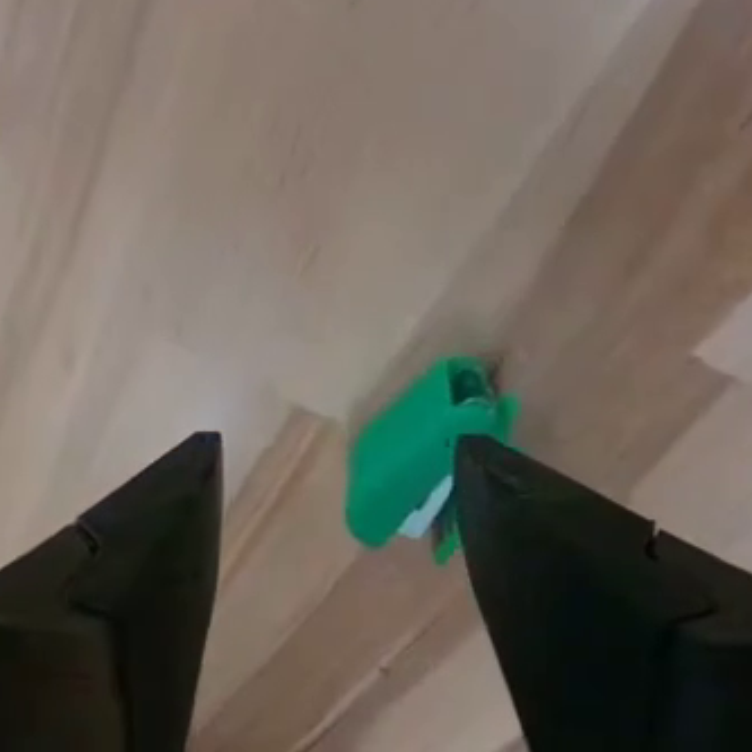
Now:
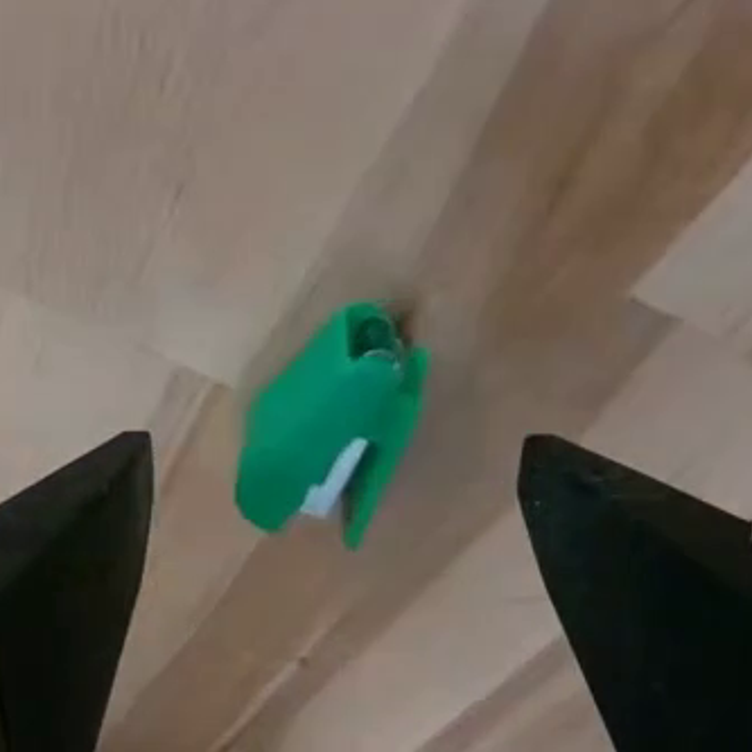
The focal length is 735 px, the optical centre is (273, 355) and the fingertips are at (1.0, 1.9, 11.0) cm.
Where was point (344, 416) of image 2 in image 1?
[442, 452]
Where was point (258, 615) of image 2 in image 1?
[349, 624]
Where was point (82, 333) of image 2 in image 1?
[217, 372]
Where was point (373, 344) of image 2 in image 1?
[471, 392]
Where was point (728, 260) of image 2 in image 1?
out of view
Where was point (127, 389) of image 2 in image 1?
[252, 421]
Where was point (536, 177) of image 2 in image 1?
[611, 258]
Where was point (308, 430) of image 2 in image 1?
[408, 462]
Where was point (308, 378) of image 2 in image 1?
[407, 418]
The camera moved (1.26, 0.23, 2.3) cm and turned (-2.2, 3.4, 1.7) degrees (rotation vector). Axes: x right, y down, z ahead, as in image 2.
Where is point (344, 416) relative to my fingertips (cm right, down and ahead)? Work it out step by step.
Same point in image 1: (442, 452)
Lens distortion: small
Corrected for the turn = (442, 452) rotated by (2.2, -3.4, -1.7) degrees = (398, 418)
Parallax in x = 398 - 344 = 54 px
Pixels from centre = 398 - 273 = 125 px
Depth = (focal length × move right - pixels from centre × move ahead) / parallax = (735 × 1.26 - 125 × 2.3) / 54 = (926.1 - 287.5) / 54 = 638.6 / 54 = 11.8 cm
Right of the camera = (x - centre x) × depth / focal length = (344 - 273) × 11.8 / 735 = 1.1 cm
Down from the camera = (y - centre y) × depth / focal length = (416 - 355) × 11.8 / 735 = 1.0 cm
From the fingertips = (right, down, depth) - fingertips = (1.1, 1.0, 11.8) - (1.0, 1.9, 11.0) = (0.1, -0.9, 0.8) cm
Would the fingertips close on that exact spot? maybe
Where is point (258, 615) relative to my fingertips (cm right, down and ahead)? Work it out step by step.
Same point in image 1: (349, 624)
Lens distortion: small
Corrected for the turn = (349, 624) rotated by (2.2, -3.4, -1.7) degrees = (312, 590)
Parallax in x = 312 - 258 = 54 px
Pixels from centre = 312 - 273 = 39 px
Depth = (focal length × move right - pixels from centre × move ahead) / parallax = (735 × 1.26 - 39 × 2.3) / 54 = (926.1 - 89.7) / 54 = 836.4 / 54 = 15.5 cm
Right of the camera = (x - centre x) × depth / focal length = (258 - 273) × 15.5 / 735 = -0.3 cm
Down from the camera = (y - centre y) × depth / focal length = (615 - 355) × 15.5 / 735 = 5.5 cm
From the fingertips = (right, down, depth) - fingertips = (-0.3, 5.5, 15.5) - (1.0, 1.9, 11.0) = (-1.3, 3.6, 4.5) cm
Would the fingertips close on that exact spot? no
